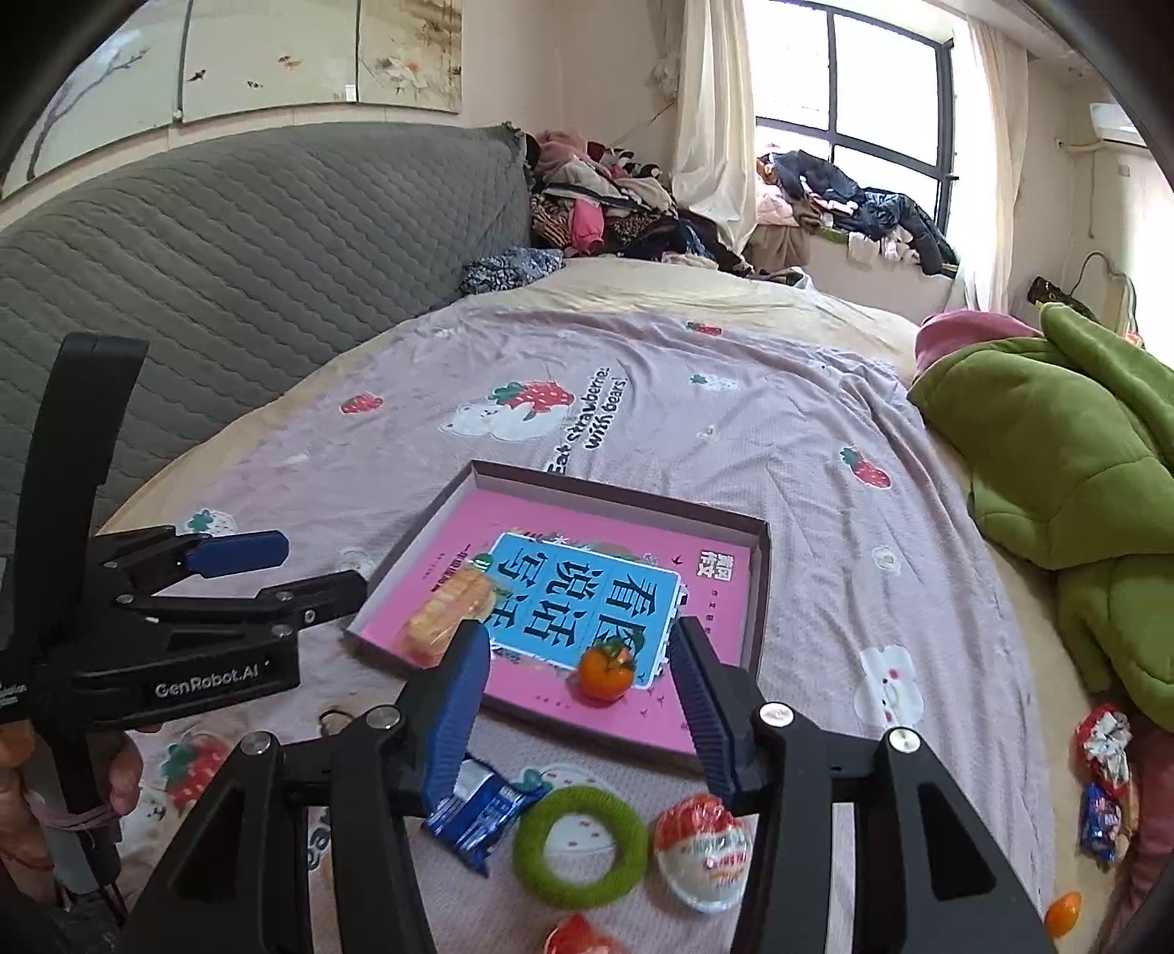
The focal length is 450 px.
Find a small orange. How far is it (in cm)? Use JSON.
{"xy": [609, 664], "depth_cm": 28.6}
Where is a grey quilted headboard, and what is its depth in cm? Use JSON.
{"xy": [254, 256], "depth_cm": 58.3}
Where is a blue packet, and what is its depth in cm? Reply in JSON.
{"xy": [483, 806], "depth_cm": 21.1}
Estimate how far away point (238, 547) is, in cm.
17.2
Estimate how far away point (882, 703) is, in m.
0.265
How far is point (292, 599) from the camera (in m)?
0.134
